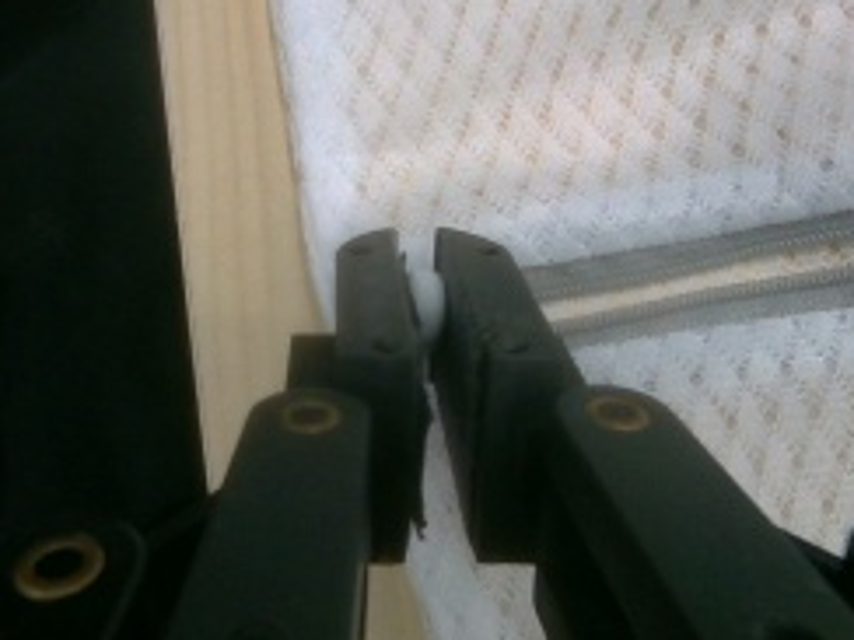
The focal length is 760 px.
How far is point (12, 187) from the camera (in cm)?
18.2
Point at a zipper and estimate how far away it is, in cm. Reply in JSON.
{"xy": [834, 253], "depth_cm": 11.4}
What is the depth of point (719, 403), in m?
0.112
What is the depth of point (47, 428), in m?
0.179
